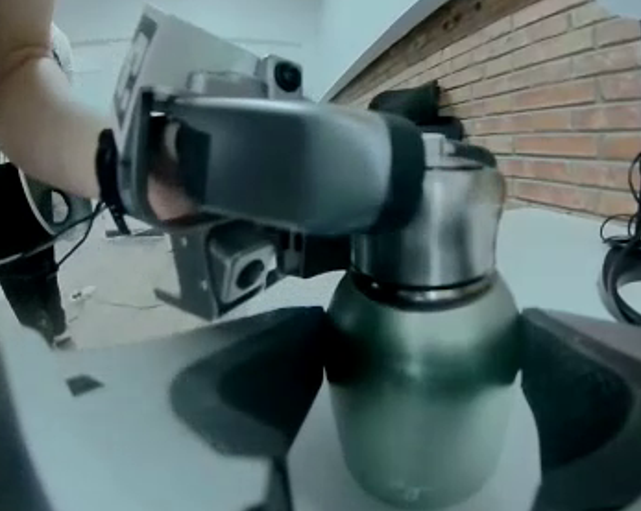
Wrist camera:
Q: Seen from the camera, which is farther off, the bottle seen at 418,403 or the surface at 353,37?
A: The surface at 353,37
Q: Seen from the camera, which is farther off, the surface at 211,39 or the surface at 604,176?
A: The surface at 604,176
Q: Seen from the camera, which is farther off, the surface at 507,310 or the surface at 257,268?
A: The surface at 257,268
Q: Seen from the camera, which is farther off, the surface at 342,54 or the surface at 579,48?
A: The surface at 342,54
